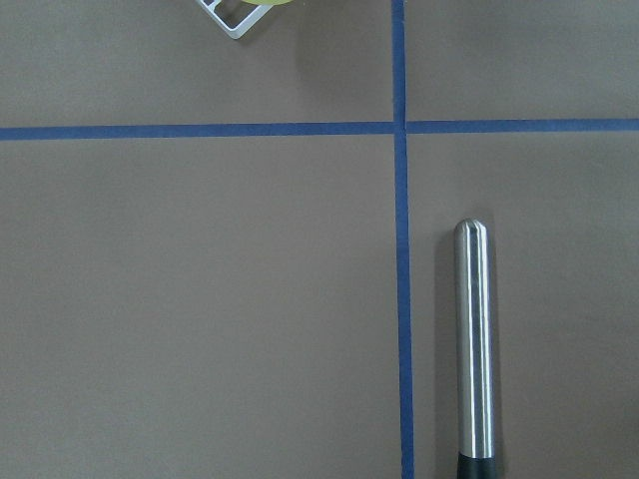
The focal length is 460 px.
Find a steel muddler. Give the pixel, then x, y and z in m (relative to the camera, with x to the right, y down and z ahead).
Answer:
(471, 350), at (0.113, 0.081, 0.346)

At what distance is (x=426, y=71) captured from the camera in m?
0.367

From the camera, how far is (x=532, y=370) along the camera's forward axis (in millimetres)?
359

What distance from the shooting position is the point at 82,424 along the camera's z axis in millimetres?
356

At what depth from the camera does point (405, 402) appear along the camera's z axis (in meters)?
0.358

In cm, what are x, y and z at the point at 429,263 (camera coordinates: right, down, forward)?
(8.5, 1.7, 36.2)

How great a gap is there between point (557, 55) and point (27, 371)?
0.484m

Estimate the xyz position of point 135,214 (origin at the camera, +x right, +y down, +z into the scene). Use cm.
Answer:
(-14.4, -2.2, 36.2)

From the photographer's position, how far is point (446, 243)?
1.188ft

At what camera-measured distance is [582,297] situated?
36.1 centimetres

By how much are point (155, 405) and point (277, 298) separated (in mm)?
124

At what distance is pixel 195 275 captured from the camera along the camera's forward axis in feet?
1.183

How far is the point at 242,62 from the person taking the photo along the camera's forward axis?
366 millimetres

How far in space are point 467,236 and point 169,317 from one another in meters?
0.236

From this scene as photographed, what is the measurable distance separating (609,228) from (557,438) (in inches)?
6.65
